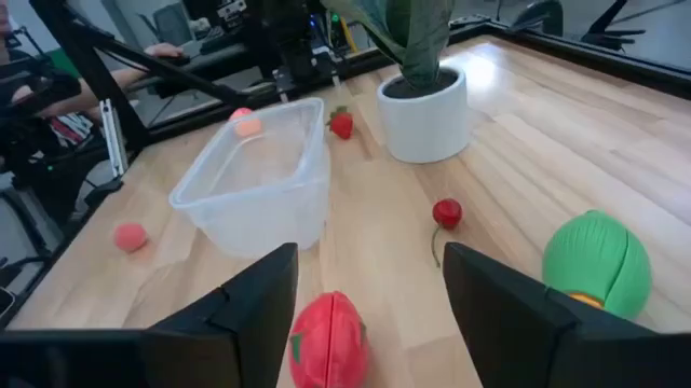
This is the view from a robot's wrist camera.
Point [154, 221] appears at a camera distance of 44 cm.
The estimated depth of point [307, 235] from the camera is 31 cm.
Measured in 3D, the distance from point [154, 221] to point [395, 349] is 36 cm.
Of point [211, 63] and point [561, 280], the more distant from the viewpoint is point [211, 63].
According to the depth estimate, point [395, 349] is 22 cm from the camera.
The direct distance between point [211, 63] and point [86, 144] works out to 40 cm.
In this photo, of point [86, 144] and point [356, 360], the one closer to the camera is point [356, 360].
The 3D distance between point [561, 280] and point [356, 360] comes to 12 cm.
